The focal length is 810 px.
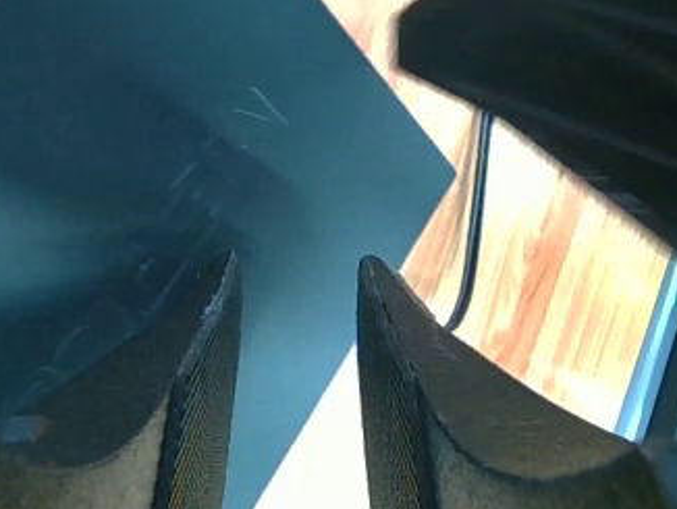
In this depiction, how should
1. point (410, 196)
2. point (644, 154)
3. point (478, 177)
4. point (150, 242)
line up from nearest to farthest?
point (644, 154), point (150, 242), point (410, 196), point (478, 177)

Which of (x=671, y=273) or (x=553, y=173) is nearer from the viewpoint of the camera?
(x=553, y=173)

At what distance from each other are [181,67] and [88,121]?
0.020m

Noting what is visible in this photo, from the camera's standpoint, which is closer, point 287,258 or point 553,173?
point 287,258

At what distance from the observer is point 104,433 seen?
7.3cm

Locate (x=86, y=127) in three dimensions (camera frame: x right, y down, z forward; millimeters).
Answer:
(-42, -21, 130)

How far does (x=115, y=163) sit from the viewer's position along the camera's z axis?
0.135 m

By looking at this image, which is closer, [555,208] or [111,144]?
[111,144]

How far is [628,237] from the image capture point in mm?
284

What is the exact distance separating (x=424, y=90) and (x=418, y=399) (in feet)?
0.463

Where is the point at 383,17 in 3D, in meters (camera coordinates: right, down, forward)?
(0.011, -0.060, 0.201)

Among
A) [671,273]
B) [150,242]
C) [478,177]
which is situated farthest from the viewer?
[671,273]

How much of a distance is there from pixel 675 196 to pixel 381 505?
2.36 inches

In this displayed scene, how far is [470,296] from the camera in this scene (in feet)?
0.771

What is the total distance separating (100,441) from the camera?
7.0cm

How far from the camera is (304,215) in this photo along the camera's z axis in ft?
0.531

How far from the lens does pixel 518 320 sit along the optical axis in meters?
0.250

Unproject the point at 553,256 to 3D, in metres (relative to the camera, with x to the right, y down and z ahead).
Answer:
(0.067, 0.000, 0.258)

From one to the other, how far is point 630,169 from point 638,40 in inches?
0.80

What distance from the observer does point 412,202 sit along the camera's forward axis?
0.594 ft

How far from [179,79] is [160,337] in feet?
0.184

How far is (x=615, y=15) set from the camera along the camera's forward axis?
0.374ft

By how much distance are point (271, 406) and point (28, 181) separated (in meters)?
0.066
